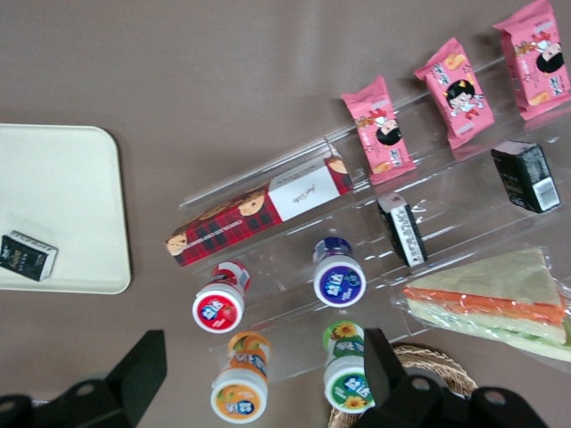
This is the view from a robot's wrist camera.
If the gripper moves 450 mm in the direction it points, is it still short of the small yogurt cups at pixel x=339, y=281, or not?
[1] No [2] Yes
[1] No
Left or right of the gripper: the small yogurt cups at pixel x=339, y=281?
[1] right [2] left
[1] right
